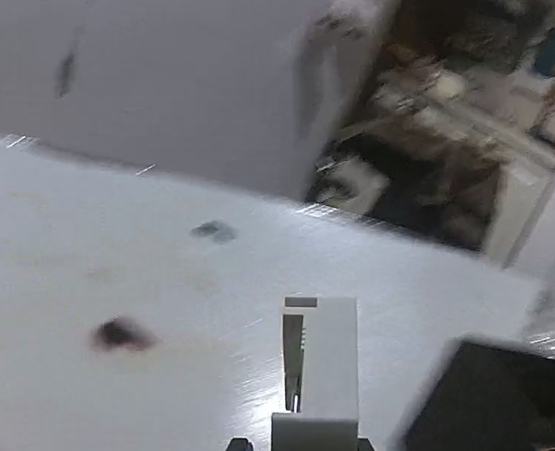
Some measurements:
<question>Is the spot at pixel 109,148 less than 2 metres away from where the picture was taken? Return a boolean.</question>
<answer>True</answer>
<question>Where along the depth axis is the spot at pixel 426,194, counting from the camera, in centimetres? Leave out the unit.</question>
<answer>121.9</answer>
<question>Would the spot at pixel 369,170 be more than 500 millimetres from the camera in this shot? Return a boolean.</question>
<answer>True</answer>
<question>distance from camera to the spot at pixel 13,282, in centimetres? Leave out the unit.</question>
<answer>27.1</answer>
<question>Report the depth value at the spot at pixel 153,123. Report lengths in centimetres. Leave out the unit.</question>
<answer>110.4</answer>
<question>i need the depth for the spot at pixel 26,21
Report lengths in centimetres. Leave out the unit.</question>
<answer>95.1</answer>
